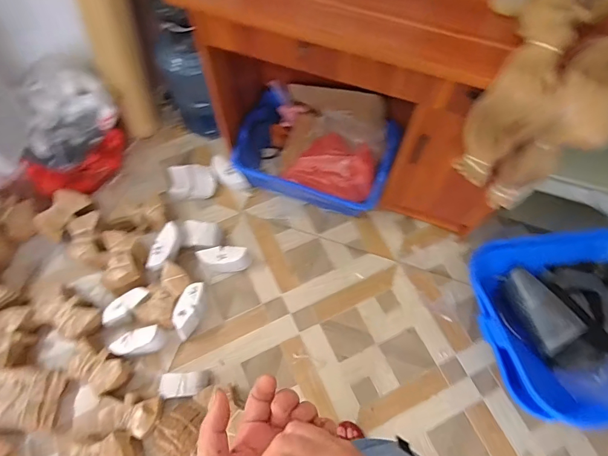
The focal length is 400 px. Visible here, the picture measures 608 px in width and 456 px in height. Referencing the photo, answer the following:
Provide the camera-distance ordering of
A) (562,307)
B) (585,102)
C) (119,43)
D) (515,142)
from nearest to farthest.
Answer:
1. (585,102)
2. (515,142)
3. (562,307)
4. (119,43)

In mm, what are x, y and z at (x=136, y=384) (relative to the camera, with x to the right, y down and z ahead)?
(-513, 482, 1221)

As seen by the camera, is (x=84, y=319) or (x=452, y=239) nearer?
(x=84, y=319)

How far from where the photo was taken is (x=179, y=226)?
1374 mm

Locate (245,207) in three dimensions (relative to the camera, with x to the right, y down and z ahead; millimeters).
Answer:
(-230, -82, 1555)

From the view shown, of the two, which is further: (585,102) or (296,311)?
(296,311)

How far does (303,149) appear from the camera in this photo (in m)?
1.54

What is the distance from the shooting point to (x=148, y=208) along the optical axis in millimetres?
1447

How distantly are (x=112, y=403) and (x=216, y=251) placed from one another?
1.771ft

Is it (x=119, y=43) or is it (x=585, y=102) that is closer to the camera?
(x=585, y=102)

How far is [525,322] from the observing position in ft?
4.05

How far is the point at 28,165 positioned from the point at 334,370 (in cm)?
131.1

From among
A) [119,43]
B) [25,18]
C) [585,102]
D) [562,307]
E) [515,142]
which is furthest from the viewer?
[25,18]

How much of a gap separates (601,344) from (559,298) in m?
0.16

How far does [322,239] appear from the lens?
1.45m

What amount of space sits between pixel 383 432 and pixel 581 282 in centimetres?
81.7

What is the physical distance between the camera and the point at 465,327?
52.54 inches

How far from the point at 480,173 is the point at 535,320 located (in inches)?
22.84

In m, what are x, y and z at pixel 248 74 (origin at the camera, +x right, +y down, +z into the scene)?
(-0.195, -0.539, 1.399)

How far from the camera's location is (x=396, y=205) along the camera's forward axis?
1365 mm

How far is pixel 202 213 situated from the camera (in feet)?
4.96

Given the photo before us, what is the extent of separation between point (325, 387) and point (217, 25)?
1059 millimetres

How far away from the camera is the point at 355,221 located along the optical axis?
149.6cm
